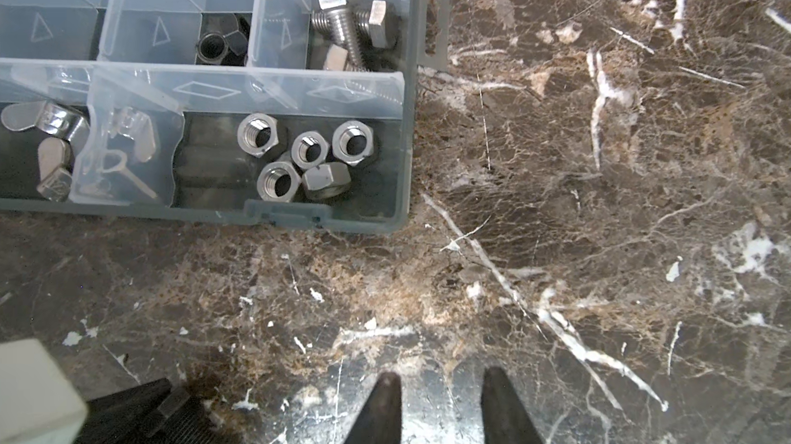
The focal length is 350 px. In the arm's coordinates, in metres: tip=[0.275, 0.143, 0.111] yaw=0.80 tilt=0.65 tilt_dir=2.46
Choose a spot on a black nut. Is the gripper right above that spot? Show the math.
Black nut: at (218, 45)
Spot straight below the gripper: (452, 320)
Error right in the image ≈ -0.146 m
Error up in the image ≈ 0.157 m
Image right, in the arm's axes = (cos(yaw), sin(yaw)) = (cos(0.80), sin(0.80)) = (0.697, 0.717)
Image up, in the arm's axes = (-sin(yaw), cos(yaw)) = (-0.717, 0.697)
Move = error right × image right + error up × image up = -0.146 × (0.697, 0.717) + 0.157 × (-0.717, 0.697) = (-0.214, 0.005) m
Goal = tip + move = (0.275, 0.143) + (-0.214, 0.005) = (0.061, 0.148) m
Length of the move = √((-0.214)² + 0.005²) = 0.214 m
Lined up (within 0.02 m)? 0.214 ≥ 0.02, so no
